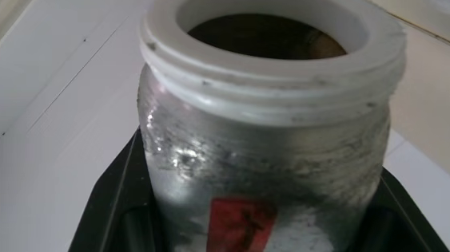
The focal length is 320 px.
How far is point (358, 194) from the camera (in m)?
0.059
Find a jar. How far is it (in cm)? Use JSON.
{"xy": [236, 155], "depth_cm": 5.3}
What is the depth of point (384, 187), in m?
0.065
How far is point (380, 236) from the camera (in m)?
0.062
